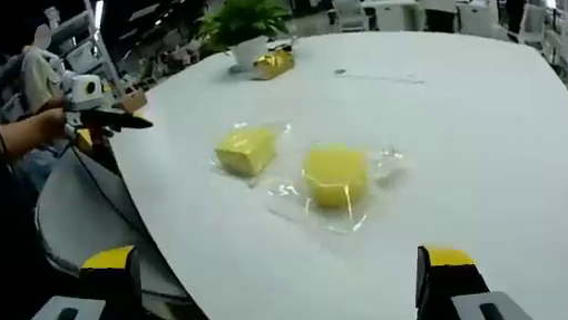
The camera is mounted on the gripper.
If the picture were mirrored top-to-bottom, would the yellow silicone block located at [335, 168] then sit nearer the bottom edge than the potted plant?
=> no
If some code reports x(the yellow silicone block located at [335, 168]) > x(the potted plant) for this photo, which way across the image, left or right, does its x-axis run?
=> right
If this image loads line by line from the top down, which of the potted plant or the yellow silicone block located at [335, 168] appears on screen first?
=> the potted plant
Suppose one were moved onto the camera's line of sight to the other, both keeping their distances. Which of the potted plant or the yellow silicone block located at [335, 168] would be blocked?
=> the potted plant
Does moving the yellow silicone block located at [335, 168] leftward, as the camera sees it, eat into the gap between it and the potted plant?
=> yes
